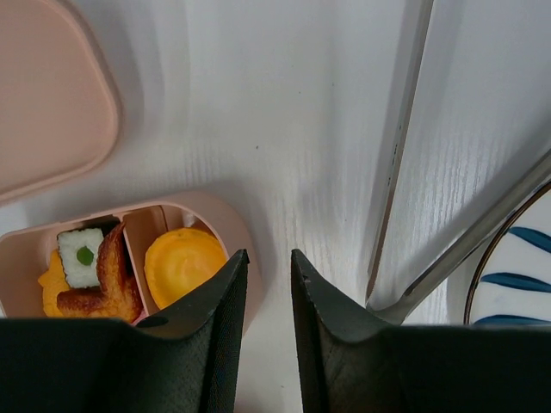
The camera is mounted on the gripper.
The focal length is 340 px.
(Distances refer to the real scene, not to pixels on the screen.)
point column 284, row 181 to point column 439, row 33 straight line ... 11 cm
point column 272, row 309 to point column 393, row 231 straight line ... 9 cm
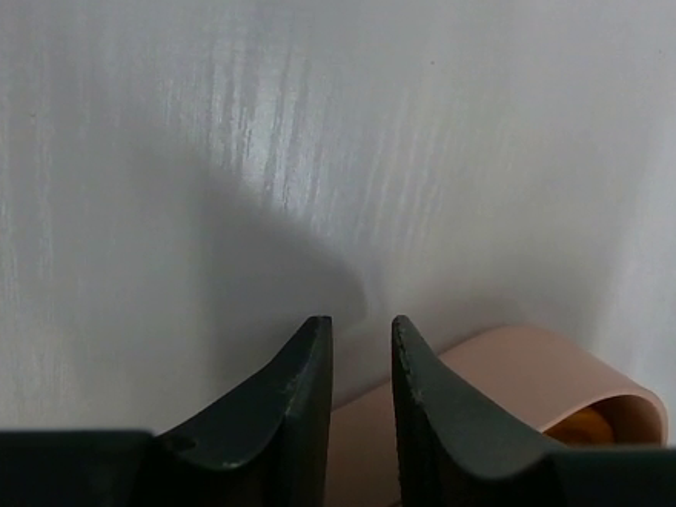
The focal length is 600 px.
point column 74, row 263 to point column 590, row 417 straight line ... 15 cm
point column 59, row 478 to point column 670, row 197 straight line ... 21 cm
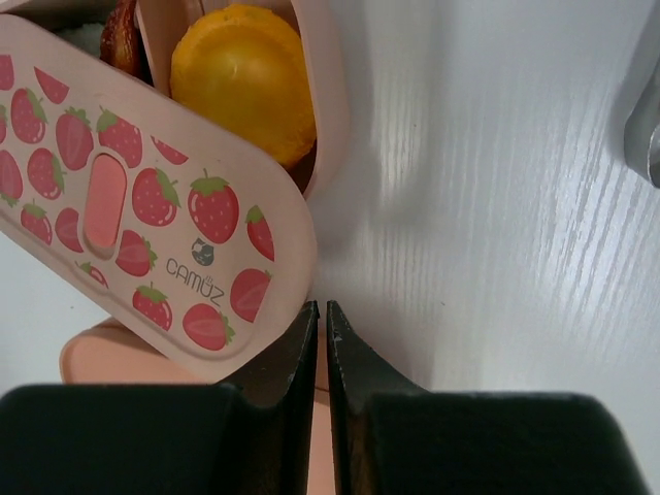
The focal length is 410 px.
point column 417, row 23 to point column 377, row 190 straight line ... 7 cm
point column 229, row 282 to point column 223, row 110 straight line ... 6 cm
